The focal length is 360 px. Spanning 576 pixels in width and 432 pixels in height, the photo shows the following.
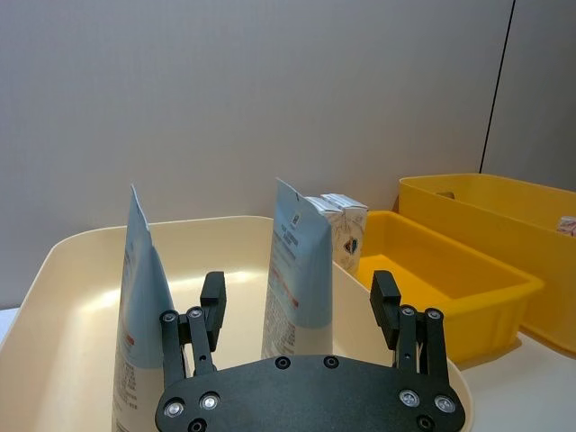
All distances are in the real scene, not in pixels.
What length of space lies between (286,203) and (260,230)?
252mm

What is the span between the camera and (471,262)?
0.39m

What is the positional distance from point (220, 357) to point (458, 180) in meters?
0.47

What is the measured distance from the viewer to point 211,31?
376 mm

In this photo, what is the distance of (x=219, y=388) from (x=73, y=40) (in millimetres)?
357

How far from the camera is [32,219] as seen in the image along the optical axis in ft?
1.20

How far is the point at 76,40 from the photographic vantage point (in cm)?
33.3

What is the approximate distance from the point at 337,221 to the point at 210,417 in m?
0.32

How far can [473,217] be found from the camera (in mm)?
398

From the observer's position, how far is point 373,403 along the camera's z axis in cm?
11.9

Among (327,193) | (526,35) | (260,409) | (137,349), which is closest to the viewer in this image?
(260,409)

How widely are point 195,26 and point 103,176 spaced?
0.19 m

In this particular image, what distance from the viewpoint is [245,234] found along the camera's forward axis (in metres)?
0.45

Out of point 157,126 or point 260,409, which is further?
point 157,126

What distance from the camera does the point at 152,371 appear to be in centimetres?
15.2

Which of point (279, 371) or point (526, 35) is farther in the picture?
point (526, 35)

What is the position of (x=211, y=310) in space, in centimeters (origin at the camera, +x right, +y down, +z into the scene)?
(-3.6, 4.4, 16.8)

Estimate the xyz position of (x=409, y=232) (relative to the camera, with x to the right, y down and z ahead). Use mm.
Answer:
(166, 21, 481)

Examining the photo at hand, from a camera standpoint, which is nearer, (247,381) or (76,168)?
(247,381)

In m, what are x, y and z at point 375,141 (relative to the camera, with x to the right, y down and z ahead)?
(0.125, -0.107, 0.500)

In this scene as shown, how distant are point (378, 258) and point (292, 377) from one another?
1.377ft

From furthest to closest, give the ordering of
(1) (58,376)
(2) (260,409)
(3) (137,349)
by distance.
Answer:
1. (1) (58,376)
2. (3) (137,349)
3. (2) (260,409)

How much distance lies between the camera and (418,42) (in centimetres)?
47.6
